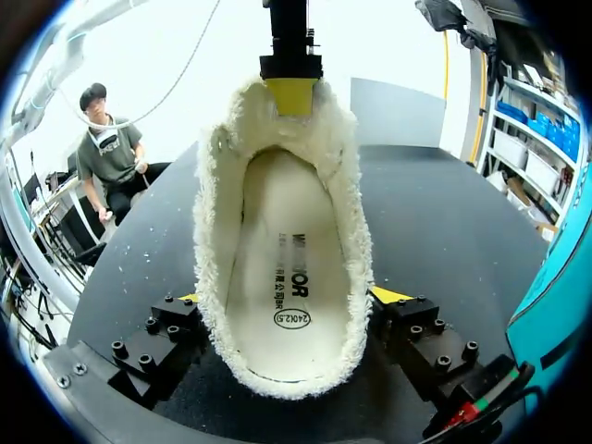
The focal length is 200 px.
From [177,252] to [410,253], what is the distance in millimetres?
206

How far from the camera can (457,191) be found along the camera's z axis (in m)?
0.23

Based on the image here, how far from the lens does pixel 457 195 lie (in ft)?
0.71

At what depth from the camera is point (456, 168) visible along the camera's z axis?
0.969 ft

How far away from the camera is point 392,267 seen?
0.446 feet

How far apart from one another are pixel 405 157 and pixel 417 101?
154 millimetres

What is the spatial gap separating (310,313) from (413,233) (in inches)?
5.22

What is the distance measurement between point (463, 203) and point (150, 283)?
37.2cm

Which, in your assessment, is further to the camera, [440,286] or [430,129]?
[430,129]

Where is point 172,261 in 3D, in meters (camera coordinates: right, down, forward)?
(-0.112, 0.037, 0.146)

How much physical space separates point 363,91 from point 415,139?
7.28 inches

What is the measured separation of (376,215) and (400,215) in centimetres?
2.7

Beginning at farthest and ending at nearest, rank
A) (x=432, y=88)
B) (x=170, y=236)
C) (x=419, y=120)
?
(x=432, y=88), (x=419, y=120), (x=170, y=236)

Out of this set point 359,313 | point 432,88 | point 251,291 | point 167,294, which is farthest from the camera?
point 432,88

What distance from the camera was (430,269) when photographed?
12.9 centimetres

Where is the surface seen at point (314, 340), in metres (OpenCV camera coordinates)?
(0.008, 0.055, 0.076)

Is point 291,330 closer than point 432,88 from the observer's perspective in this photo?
Yes

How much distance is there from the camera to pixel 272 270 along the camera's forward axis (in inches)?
4.26

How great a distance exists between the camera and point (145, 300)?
11.2 cm

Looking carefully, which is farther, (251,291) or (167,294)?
(167,294)

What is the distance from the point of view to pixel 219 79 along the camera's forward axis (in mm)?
1114

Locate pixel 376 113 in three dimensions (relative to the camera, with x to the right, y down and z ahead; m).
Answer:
(0.155, -0.210, 0.321)

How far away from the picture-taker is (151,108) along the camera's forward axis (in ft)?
3.60
